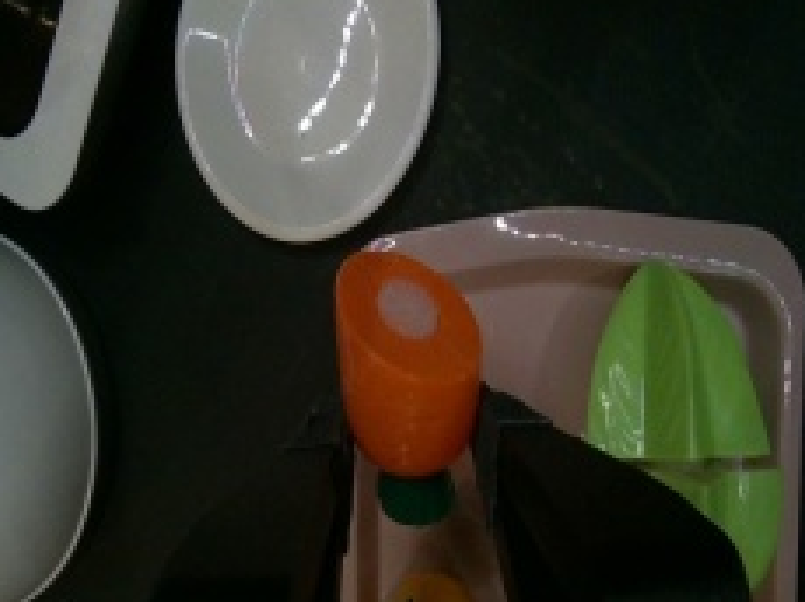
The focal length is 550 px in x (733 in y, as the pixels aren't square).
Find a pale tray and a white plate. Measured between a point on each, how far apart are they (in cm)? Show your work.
Pale tray: pixel (750, 250), depth ≈ 17.3 cm
White plate: pixel (306, 64), depth ≈ 20.0 cm
Offset in the image plane ≈ 15.5 cm
Depth offset = 20.0 - 17.3 = 2.7 cm
Total distance = √(offset in the image plane² + depth offset²) = √(15.5² + 2.7²) = 15.7 cm
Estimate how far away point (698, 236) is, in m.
0.176
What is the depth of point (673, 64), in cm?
18.6
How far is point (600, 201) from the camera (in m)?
0.191
